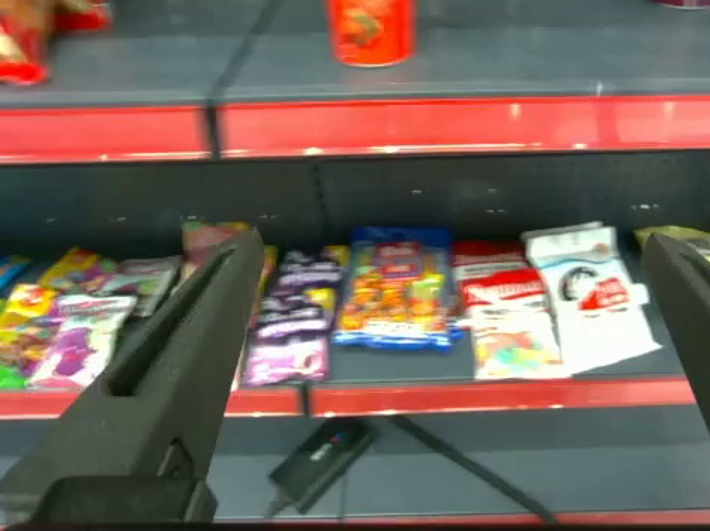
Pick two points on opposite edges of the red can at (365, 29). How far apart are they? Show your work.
Physical size ~ 7.1 cm
Edges: (329, 29), (413, 29)
Size in pixels = 413 - 329 = 84 px
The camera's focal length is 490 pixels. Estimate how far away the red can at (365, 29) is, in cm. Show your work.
Depth = focal length * physical size / size in pixels = 490 * 7.1 / 84 = 41.4 cm
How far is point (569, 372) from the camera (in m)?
0.680
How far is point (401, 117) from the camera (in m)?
0.375
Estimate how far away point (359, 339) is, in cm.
69.2
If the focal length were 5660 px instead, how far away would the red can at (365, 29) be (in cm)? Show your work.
Depth = focal length * physical size / size in pixels = 5660 * 7.1 / 84 = 478.4 cm
